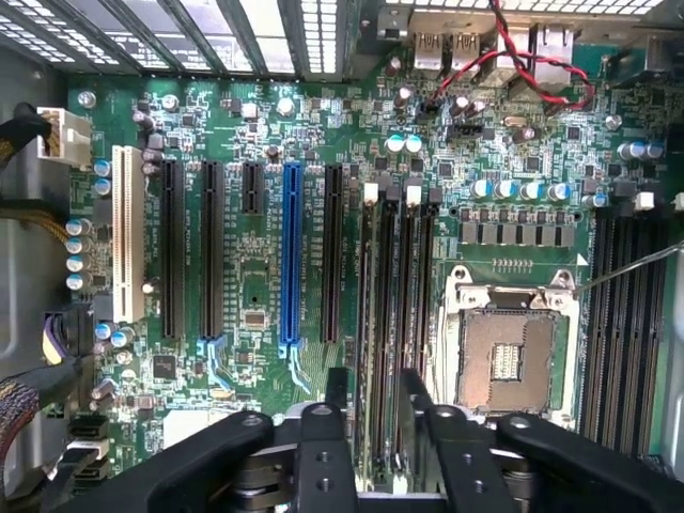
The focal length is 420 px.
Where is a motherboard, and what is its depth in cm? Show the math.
Position in the image: (279, 232)
Edges: (70, 282), (628, 259)
Apparent span = √((628 − 70)² + (282 − 259)²) = 558 px
Physical span ≈ 28.9 cm
Distance = focal length × physical span / apparent span = 420 × 28.9 / 558 = 21.8 cm
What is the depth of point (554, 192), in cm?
21.4
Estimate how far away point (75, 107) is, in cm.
21.1
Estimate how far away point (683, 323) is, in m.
0.224
